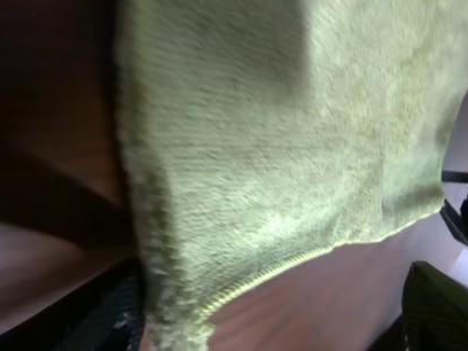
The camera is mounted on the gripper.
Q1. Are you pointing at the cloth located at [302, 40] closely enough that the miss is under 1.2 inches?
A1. No

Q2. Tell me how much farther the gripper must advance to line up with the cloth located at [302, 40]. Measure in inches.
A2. The forward distance from the fingertips along the approach axis to the cloth located at [302, 40] is 2.0 inches.

